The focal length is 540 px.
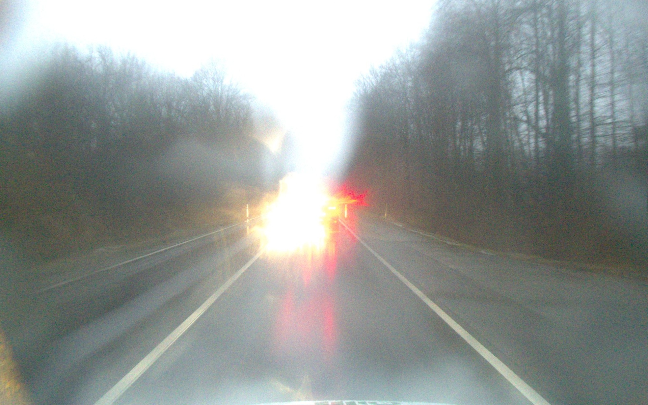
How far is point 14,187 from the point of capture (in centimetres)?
1920

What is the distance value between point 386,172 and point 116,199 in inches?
1482

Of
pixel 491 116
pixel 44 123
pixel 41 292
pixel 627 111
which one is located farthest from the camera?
pixel 491 116

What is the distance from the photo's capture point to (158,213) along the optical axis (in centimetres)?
3372

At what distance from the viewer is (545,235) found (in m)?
20.7

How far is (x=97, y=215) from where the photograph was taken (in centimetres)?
2635

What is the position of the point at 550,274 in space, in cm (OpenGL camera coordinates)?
(516, -168, -1270)

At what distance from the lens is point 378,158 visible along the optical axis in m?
61.7

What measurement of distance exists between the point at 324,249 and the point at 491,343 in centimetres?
1803

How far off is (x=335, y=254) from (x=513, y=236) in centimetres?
783

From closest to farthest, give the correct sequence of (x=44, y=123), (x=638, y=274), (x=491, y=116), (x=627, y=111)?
(x=638, y=274) < (x=627, y=111) < (x=44, y=123) < (x=491, y=116)

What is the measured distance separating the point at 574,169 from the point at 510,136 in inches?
217

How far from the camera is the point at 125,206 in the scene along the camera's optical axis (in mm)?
31158

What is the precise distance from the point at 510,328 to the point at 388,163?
183ft

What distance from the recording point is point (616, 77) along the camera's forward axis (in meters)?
17.1

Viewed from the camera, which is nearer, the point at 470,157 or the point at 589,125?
the point at 589,125

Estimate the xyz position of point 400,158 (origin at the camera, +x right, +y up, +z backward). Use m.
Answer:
(7.12, 3.91, -54.33)

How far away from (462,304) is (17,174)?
15.9m

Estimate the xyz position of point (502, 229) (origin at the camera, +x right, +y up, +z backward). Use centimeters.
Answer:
(853, -141, -2682)

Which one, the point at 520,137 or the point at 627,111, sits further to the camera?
the point at 520,137

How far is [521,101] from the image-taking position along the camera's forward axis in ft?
78.7

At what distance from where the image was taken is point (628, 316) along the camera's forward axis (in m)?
8.33

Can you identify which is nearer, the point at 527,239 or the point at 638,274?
the point at 638,274
